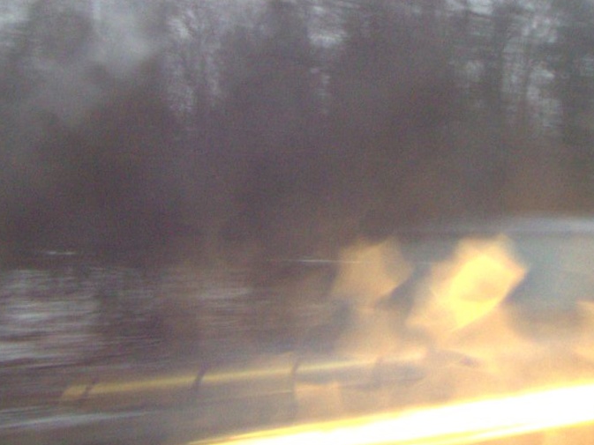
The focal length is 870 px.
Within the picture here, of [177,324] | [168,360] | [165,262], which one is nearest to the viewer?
[177,324]

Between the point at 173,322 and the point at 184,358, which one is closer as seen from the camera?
the point at 173,322

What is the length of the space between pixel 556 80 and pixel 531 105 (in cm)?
91

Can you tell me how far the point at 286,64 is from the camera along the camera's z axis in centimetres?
1297

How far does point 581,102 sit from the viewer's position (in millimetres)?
20114

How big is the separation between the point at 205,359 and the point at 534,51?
36.9 ft

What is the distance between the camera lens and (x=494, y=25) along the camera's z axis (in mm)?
23628

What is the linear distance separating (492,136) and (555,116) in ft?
11.7

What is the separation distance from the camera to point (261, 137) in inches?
523

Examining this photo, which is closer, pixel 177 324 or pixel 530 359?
pixel 530 359

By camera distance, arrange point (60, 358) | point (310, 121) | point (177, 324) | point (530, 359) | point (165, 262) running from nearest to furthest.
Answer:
point (530, 359), point (177, 324), point (165, 262), point (310, 121), point (60, 358)

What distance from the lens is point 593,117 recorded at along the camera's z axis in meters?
20.0

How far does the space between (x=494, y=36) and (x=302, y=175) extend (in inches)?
473

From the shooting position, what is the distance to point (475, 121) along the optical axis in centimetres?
2401

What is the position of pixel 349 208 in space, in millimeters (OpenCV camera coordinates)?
(778, -206, 13075)

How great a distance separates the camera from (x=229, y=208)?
11431 mm

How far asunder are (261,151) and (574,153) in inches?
390

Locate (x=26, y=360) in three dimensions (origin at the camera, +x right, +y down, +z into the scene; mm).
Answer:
(-4692, 2296, 14897)

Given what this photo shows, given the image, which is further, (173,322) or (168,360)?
(168,360)

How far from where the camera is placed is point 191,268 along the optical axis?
40.1 ft

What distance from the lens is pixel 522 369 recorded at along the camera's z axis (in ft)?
14.1

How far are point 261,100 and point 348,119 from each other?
2158 mm

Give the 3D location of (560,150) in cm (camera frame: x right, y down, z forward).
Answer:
(626, -166, 2085)
